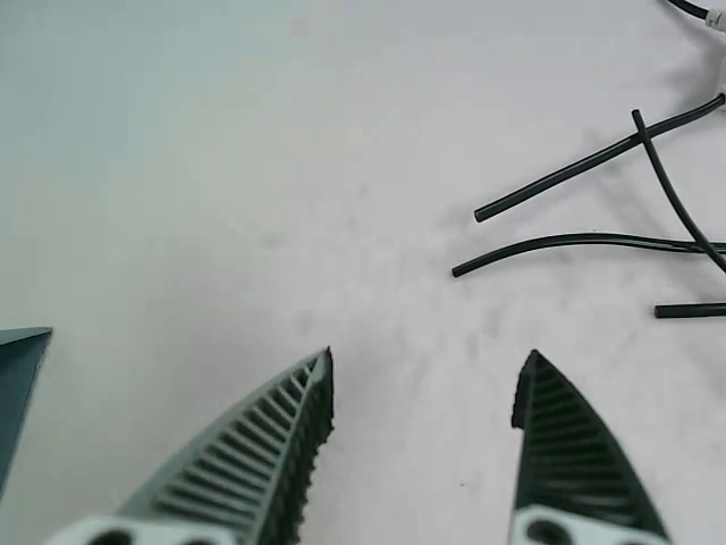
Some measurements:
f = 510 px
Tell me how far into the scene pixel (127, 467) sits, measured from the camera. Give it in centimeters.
19cm
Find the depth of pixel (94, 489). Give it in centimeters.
18cm
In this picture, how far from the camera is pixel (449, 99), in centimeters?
24cm
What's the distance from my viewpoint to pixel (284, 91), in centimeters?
25cm
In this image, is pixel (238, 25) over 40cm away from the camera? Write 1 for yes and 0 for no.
0
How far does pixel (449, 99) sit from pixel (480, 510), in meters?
0.17m
